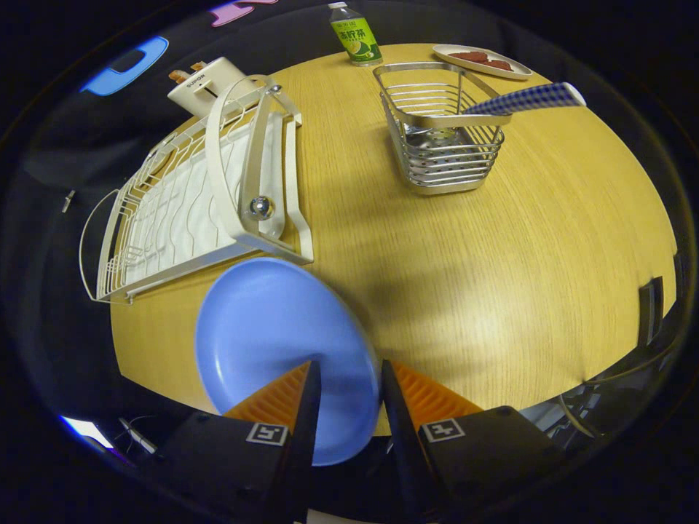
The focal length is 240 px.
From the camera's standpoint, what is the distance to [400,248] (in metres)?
0.18

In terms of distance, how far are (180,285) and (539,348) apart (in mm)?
381

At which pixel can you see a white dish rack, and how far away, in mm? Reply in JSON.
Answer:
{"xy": [191, 204], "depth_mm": 264}

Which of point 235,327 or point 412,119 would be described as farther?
point 235,327

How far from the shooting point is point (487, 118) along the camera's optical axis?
84 mm

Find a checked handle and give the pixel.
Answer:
(523, 99)

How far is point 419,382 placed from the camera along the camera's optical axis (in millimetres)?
107

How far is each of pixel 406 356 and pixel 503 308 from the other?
83 mm

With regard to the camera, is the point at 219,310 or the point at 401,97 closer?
the point at 219,310

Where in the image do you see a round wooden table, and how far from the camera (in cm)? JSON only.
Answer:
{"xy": [498, 255], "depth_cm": 15.6}

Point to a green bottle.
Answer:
[355, 37]

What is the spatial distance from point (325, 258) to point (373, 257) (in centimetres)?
4.1

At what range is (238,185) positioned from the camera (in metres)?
0.24

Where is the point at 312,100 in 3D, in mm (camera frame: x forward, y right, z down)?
(284, -57, -288)

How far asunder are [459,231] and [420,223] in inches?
1.23

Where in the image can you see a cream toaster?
[204, 83]

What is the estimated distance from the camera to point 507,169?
0.17m

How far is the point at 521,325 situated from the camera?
13.7 cm

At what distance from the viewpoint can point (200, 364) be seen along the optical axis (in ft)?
0.55

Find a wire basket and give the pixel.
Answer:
(443, 131)

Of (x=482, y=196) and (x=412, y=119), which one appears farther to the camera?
(x=482, y=196)

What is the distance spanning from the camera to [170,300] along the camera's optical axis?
9.90 inches

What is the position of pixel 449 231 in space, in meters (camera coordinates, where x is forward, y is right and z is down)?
(0.172, 0.077, -0.028)
